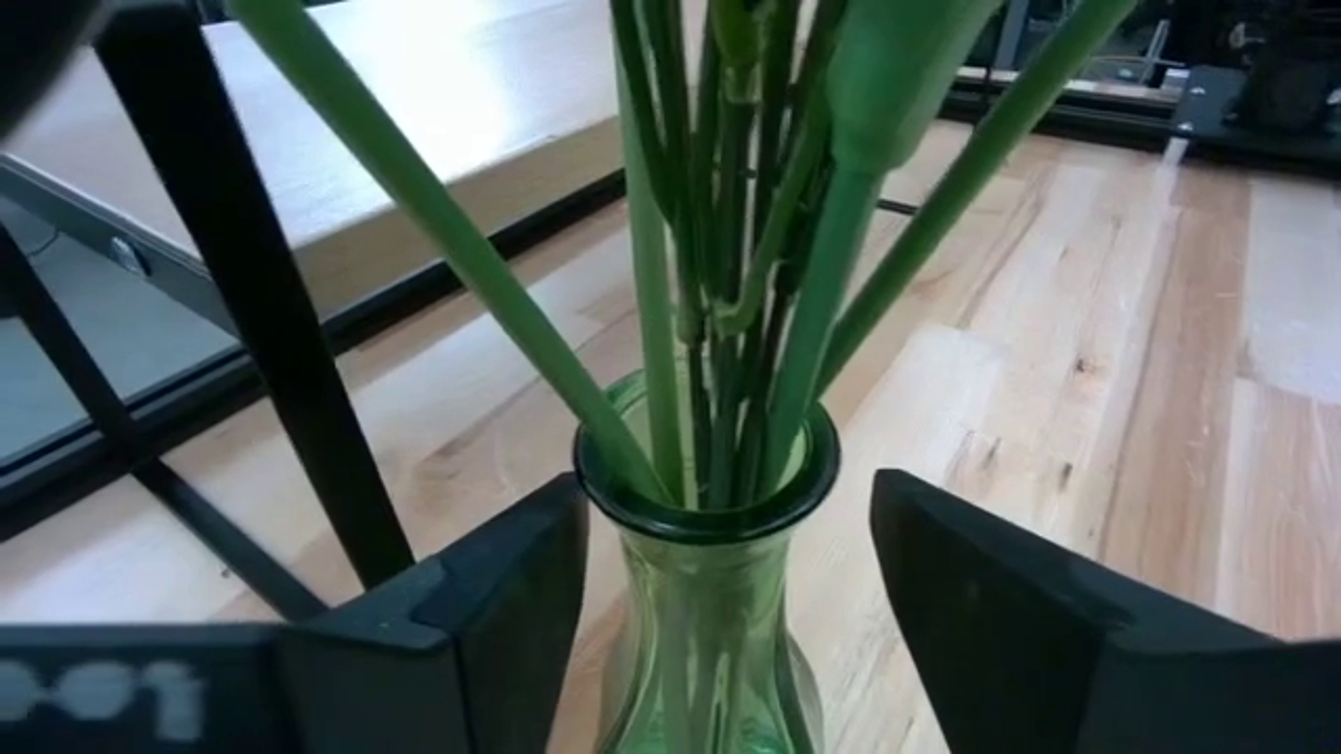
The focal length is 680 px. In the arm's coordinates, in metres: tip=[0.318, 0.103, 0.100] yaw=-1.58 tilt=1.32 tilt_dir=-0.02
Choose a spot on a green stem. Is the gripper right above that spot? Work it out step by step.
Green stem: pixel (309, 61)
Going straight down, the gripper lands: below the picture
Gap right in the picture ≈ -0.038 m
Gap up in the picture ≈ -0.024 m (as if seen from straight overhead; perspective puts the point's pixel above the landing spot)
Picture right, in the arm's axes = (cos(yaw), sin(yaw)) = (cos(-1.58), sin(-1.58)) = (-0.009, -1.000)
Picture up, in the arm's axes = (-sin(yaw), cos(yaw)) = (1.000, -0.009)
Move = gap right * picture right + gap up * picture up = -0.038 * (-0.009, -1.000) + (-0.024) * (1.000, -0.009) = (-0.024, 0.038) m
New position = tip + move = (0.318, 0.103) + (-0.024, 0.038) = (0.294, 0.141) m
Length of the move = sqrt((-0.024)^2 + 0.038^2) = 0.045 m
Lined up (within 0.02 m)? 0.045 >= 0.02, so no
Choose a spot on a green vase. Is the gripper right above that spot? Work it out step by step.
Green vase: pixel (709, 679)
Going straight down, the gripper lands: below the picture
Gap right in the picture ≈ -0.005 m
Gap up in the picture ≈ -0.021 m (as if seen from straight overhead; perspective puts the point's pixel above the landing spot)
Picture right, in the arm's axes = (cos(yaw), sin(yaw)) = (cos(-1.58), sin(-1.58)) = (-0.009, -1.000)
Picture up, in the arm's axes = (-sin(yaw), cos(yaw)) = (1.000, -0.009)
Move = gap right * picture right + gap up * picture up = -0.005 * (-0.009, -1.000) + (-0.021) * (1.000, -0.009) = (-0.021, 0.005) m
New position = tip + move = (0.318, 0.103) + (-0.021, 0.005) = (0.297, 0.108) m
Length of the move = sqrt((-0.021)^2 + 0.005^2) = 0.022 m
Lined up (within 0.02 m)? 0.022 >= 0.02, so no
